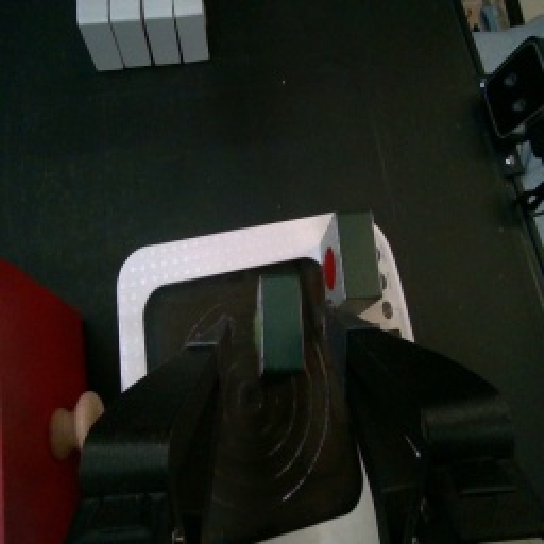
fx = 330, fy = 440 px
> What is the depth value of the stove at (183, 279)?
20.1 cm
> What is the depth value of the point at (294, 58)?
26.7 cm
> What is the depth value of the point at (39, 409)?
14.1 cm
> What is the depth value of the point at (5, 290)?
13.1 cm
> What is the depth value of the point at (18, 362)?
13.2 cm
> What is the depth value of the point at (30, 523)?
12.4 cm
